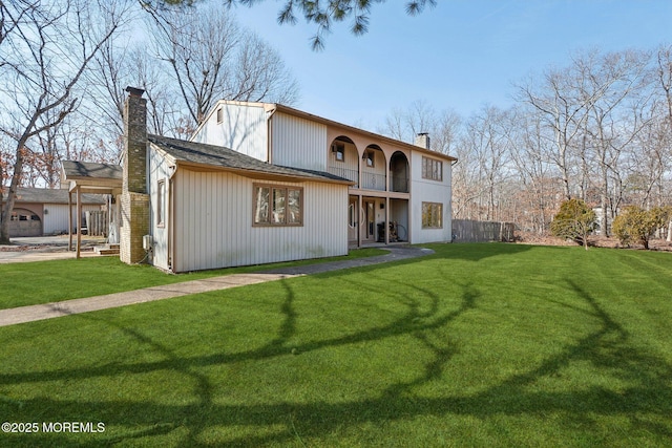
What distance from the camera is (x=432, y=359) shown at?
313 centimetres

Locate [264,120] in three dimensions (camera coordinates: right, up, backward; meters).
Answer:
(-2.47, 3.57, -11.23)

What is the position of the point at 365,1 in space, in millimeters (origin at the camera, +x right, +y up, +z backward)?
(423, 3146, -4621)

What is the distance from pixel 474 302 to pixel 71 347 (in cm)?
515

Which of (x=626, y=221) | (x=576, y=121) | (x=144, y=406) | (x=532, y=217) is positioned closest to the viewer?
(x=144, y=406)

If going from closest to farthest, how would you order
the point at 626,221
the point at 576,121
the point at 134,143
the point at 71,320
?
1. the point at 71,320
2. the point at 134,143
3. the point at 626,221
4. the point at 576,121

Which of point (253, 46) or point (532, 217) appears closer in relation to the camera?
point (253, 46)

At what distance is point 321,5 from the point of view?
4.71m

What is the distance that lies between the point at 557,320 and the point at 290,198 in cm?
751

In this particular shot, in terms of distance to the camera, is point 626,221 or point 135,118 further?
point 626,221

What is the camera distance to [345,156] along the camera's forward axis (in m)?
15.0

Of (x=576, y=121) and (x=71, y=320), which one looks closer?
(x=71, y=320)

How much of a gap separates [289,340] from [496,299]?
349 cm

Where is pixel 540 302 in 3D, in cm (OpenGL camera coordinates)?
(316, -122, -507)

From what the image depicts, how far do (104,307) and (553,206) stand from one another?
30.6 metres

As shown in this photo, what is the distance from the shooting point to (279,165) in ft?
37.1

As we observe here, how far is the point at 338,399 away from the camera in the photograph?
248 centimetres

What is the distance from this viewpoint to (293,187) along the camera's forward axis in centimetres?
1005

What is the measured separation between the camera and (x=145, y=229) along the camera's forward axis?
31.7ft

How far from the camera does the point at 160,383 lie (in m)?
2.70

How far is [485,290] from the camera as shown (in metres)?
5.86

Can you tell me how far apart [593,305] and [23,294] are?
9.29 meters

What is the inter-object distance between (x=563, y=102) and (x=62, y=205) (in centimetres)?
3888
